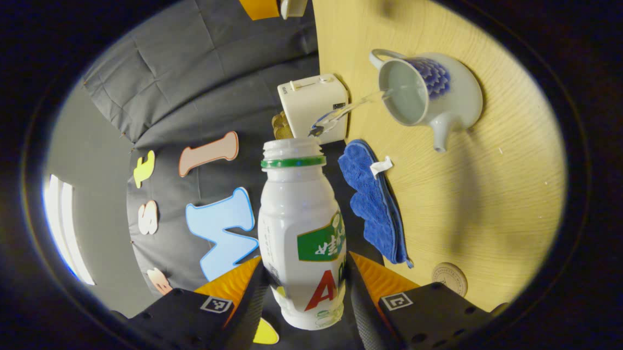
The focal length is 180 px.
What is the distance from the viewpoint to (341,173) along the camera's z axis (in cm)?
54.7

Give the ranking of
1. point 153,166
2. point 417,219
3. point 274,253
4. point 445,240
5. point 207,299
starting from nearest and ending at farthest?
point 207,299 → point 274,253 → point 445,240 → point 417,219 → point 153,166

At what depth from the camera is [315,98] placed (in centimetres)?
38.4

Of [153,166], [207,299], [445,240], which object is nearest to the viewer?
[207,299]

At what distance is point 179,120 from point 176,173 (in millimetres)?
354

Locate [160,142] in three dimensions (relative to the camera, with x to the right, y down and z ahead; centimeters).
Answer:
(-83.4, -22.1, 68.3)

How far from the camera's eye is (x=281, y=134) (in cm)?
49.9

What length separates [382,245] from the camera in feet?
1.239

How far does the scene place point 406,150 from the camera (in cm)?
25.9

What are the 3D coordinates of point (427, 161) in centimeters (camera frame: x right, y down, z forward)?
(16.8, -2.4, 21.2)

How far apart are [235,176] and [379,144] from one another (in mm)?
476

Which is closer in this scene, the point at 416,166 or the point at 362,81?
the point at 416,166

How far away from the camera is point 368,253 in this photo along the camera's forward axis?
47.0 centimetres

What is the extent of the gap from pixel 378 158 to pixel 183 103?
2.959 feet

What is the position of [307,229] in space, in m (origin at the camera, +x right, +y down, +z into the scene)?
(-0.002, 0.032, 0.087)

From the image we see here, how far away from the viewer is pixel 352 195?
0.525m

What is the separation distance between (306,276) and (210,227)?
1.837 ft

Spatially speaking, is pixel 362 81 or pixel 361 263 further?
pixel 362 81

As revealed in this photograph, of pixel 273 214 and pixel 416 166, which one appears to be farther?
pixel 416 166

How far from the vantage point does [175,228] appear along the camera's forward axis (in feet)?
1.719

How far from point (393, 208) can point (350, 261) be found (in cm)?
26.0

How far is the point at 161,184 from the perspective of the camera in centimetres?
60.0

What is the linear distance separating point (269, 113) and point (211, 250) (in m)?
0.632
